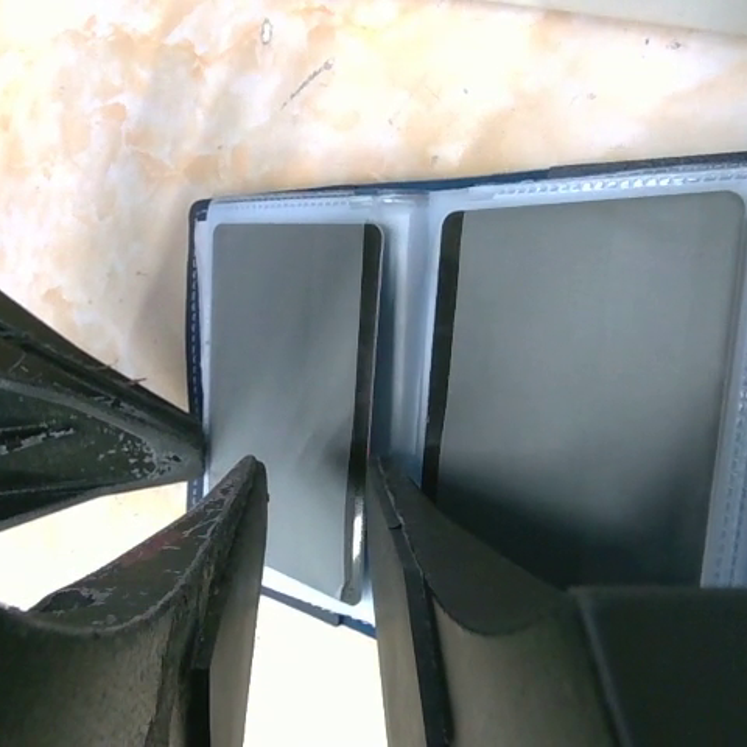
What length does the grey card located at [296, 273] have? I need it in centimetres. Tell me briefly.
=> 8 centimeters or so.
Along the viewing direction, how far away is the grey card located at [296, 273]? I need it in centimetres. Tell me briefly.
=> Close to 15 centimeters.
